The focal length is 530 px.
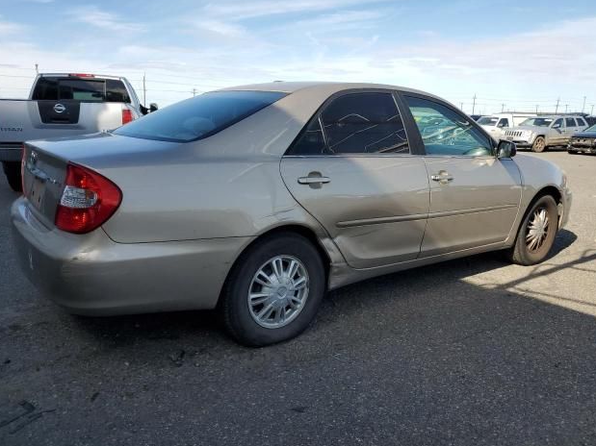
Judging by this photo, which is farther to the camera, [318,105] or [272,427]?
[318,105]

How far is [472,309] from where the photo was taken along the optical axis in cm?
390

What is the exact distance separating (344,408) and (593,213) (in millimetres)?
6710

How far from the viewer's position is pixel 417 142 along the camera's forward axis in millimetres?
3925

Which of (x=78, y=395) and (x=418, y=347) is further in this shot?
(x=418, y=347)

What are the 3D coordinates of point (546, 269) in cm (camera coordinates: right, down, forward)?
(231, 43, 496)

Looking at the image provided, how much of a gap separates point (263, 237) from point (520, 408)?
1603 millimetres

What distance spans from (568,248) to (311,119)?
3.83m

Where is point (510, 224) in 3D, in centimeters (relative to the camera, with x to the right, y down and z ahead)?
(186, 1, 466)

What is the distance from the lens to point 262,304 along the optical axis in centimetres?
317

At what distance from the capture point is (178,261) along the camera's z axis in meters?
2.76

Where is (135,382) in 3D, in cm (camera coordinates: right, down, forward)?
(-84, 82, 277)

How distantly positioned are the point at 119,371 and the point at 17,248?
0.97 meters

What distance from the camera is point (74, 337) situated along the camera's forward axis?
10.6 ft

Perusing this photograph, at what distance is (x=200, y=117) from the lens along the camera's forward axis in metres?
3.44

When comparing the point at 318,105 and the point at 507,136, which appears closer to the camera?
the point at 318,105

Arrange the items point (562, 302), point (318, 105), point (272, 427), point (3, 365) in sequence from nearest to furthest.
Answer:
1. point (272, 427)
2. point (3, 365)
3. point (318, 105)
4. point (562, 302)

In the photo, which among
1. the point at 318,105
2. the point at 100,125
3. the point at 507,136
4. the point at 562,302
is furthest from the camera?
the point at 507,136

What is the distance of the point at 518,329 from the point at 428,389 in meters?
1.12

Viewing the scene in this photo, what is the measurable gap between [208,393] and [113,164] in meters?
1.25

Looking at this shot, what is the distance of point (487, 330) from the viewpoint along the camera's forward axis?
11.6 ft

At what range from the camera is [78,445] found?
226cm

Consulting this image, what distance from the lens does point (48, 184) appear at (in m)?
2.91
